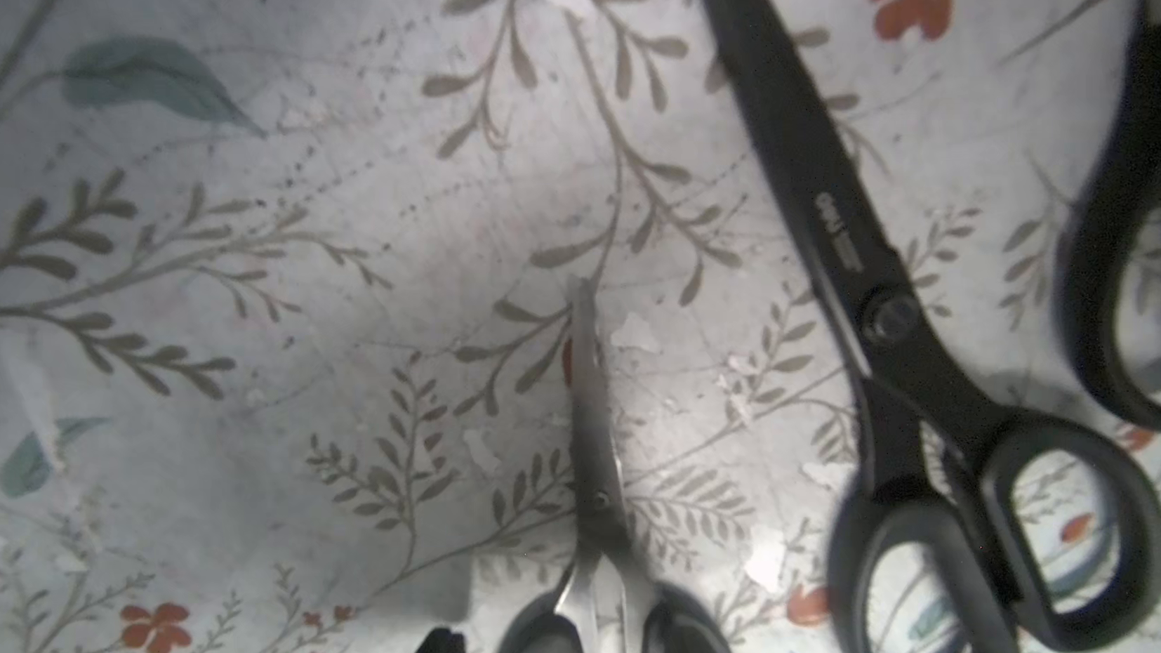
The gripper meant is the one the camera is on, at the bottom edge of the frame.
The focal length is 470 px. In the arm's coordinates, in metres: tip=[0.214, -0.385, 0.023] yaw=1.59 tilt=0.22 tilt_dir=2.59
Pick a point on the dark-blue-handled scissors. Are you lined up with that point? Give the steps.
Dark-blue-handled scissors: at (912, 385)
Going straight down, the gripper lands at: (555, 624)
Offset right in the image ≈ 0.067 m
Offset up in the image ≈ 0.049 m
Image right, in the arm's axes = (cos(yaw), sin(yaw)) = (cos(1.59), sin(1.59)) = (-0.019, 1.000)
Image up, in the arm's axes = (-sin(yaw), cos(yaw)) = (-1.000, -0.019)
Move = offset right × image right + offset up × image up = 0.067 × (-0.019, 1.000) + 0.049 × (-1.000, -0.019) = (-0.050, 0.066) m
Goal = tip + move = (0.214, -0.385) + (-0.050, 0.066) = (0.164, -0.319) m
Length of the move = √((-0.050)² + 0.066²) = 0.083 m
Lined up (within 0.02 m)? 0.083 ≥ 0.02, so no
